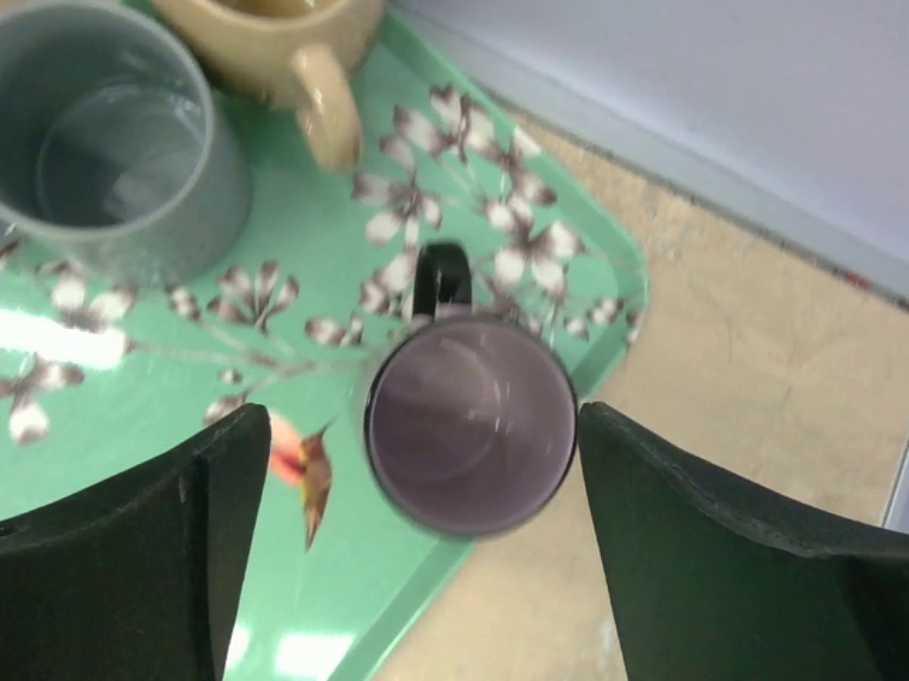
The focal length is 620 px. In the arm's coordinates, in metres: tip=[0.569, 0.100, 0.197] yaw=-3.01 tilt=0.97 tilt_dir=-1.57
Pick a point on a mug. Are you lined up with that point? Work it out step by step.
Mug: pixel (98, 166)
Where the gripper would land if it went straight down: (381, 404)
Offset right in the picture ≈ -0.128 m
Offset up in the picture ≈ 0.112 m
Picture right, in the arm's axes = (cos(yaw), sin(yaw)) = (cos(-3.01), sin(-3.01)) = (-0.991, -0.131)
Picture up, in the arm's axes = (-sin(yaw), cos(yaw)) = (0.131, -0.991)
Move = offset right × picture right + offset up × picture up = -0.128 × (-0.991, -0.131) + 0.112 × (0.131, -0.991) = (0.142, -0.094) m
Goal = tip + move = (0.569, 0.100) + (0.142, -0.094) = (0.711, 0.006) m
Length of the move = √(0.142² + (-0.094)²) = 0.170 m
Lined up (within 0.02 m)? 0.170 ≥ 0.02, so no
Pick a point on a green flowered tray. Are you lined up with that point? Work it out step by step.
Green flowered tray: pixel (40, 365)
Where the gripper would land if it went straight down: (381, 404)
Offset right in the picture ≈ -0.155 m
Offset up in the picture ≈ 0.017 m
Picture right, in the arm's axes = (cos(yaw), sin(yaw)) = (cos(-3.01), sin(-3.01)) = (-0.991, -0.131)
Picture up, in the arm's axes = (-sin(yaw), cos(yaw)) = (0.131, -0.991)
Move = offset right × picture right + offset up × picture up = -0.155 × (-0.991, -0.131) + 0.017 × (0.131, -0.991) = (0.156, 0.003) m
Goal = tip + move = (0.569, 0.100) + (0.156, 0.003) = (0.725, 0.103) m
Length of the move = √(0.156² + 0.003²) = 0.156 m
Lined up (within 0.02 m)? 0.156 ≥ 0.02, so no
